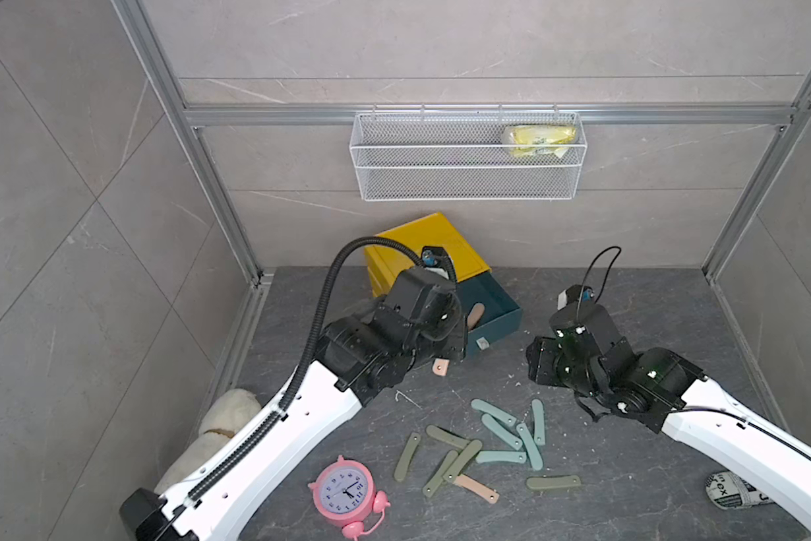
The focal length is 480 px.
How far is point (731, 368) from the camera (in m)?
1.05
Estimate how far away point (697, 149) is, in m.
1.01
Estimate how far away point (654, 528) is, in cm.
84.1
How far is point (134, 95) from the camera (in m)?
0.84
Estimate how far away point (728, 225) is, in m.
1.15
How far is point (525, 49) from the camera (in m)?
0.85
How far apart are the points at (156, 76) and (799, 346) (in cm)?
133.6
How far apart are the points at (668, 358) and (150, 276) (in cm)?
86.4
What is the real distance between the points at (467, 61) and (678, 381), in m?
0.67
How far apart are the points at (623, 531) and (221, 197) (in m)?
1.06
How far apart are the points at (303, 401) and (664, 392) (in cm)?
36.5
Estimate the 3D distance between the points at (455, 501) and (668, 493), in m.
0.39
